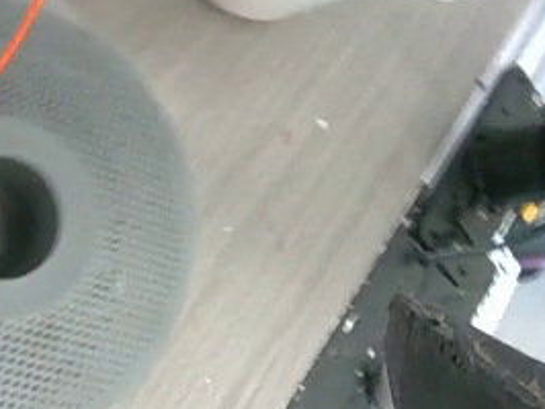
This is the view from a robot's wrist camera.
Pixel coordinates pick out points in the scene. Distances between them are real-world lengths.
A straight line from the point at (246, 330) to the point at (457, 88) would be 28.5 cm long.
Between the point at (109, 82) and the point at (457, 88), the object deeper in the scene is the point at (457, 88).
The depth of the point at (224, 344) exceeds that of the point at (29, 246) by 12.7 cm.
The camera sees the point at (238, 27) at a depth of 52.3 cm.
Relative to the camera, the point at (191, 31) sits at a depth of 49.8 cm.
From the lens, the point at (246, 330) is about 50.2 cm away.
The real-world distance between the point at (29, 246) and the point at (224, 344) is approximately 16.5 cm.
